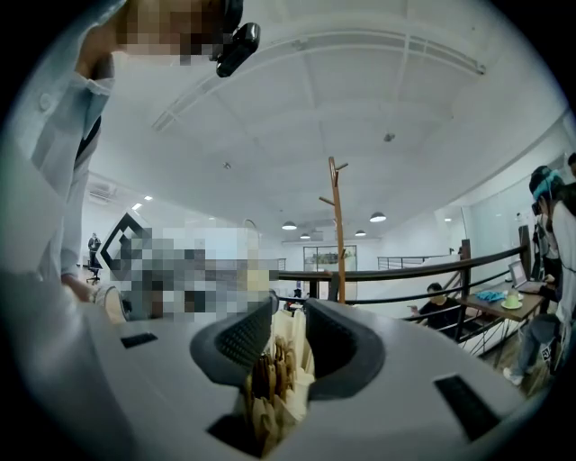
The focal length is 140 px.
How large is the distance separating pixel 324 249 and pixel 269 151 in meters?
5.94

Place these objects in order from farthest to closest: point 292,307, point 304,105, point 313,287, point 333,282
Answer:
point 292,307 → point 304,105 → point 313,287 → point 333,282

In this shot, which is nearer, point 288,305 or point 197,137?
point 197,137

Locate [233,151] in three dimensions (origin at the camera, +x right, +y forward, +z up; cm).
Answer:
(-131.3, 278.0, 180.4)

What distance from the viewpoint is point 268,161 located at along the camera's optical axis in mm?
3219

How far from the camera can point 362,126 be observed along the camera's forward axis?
2150mm

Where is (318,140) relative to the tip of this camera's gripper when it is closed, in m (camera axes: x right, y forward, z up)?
(0.623, 2.499, 1.988)

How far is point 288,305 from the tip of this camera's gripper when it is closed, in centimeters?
836.8

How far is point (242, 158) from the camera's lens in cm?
301.1

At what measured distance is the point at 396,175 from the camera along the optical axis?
334.2 cm

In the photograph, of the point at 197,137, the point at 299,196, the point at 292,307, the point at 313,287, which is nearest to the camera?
the point at 313,287

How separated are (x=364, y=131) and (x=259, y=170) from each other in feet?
9.02

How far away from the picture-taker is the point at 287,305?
7.23m

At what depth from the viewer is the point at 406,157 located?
2.66 m

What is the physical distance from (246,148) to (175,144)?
1627mm

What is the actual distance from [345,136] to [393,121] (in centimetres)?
107.3

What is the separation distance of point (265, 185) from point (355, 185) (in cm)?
289.6

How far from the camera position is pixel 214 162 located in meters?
2.98

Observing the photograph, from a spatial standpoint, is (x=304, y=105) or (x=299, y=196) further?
(x=299, y=196)

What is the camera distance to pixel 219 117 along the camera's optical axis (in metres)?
1.89

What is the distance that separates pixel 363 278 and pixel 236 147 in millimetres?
3327

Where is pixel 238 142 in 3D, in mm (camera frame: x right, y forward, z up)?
(-1128, 2558, 1882)

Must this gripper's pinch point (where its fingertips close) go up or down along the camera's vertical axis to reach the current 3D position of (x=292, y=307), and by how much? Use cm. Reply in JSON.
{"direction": "down", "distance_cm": 445.6}

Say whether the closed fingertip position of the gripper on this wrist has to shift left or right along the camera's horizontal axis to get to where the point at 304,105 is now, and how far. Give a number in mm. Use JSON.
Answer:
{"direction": "right", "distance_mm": 263}

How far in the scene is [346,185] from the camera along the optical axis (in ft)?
13.58

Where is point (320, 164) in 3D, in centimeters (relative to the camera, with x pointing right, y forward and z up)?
(82.7, 336.0, 172.3)

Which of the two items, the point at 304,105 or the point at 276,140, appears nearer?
the point at 304,105
